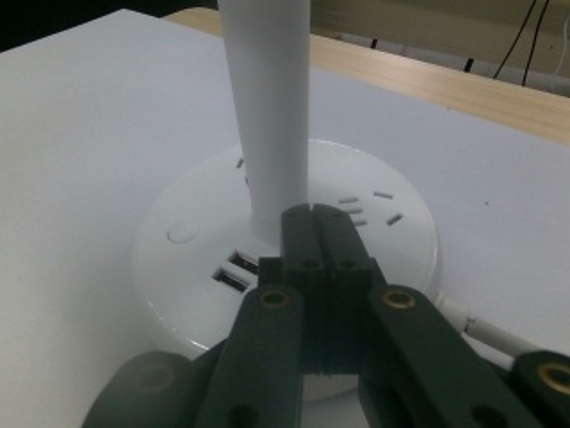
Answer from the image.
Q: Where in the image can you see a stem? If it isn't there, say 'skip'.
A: [268, 107]
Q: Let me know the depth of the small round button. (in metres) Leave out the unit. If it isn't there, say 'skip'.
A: 0.145
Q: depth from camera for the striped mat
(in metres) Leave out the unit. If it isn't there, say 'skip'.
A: skip
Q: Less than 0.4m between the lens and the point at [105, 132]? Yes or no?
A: Yes
